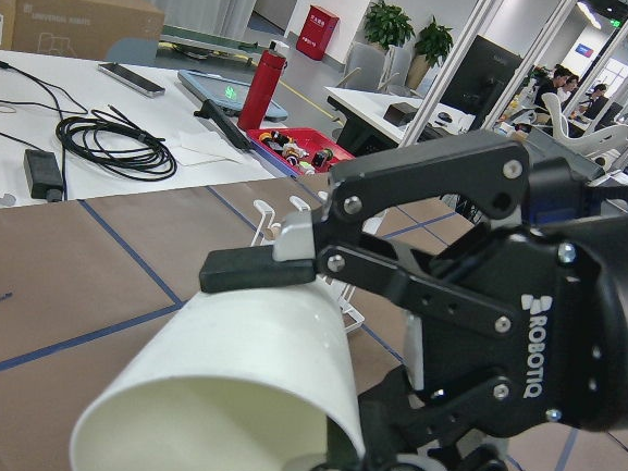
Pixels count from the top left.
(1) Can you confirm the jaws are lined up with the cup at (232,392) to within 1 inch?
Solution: No
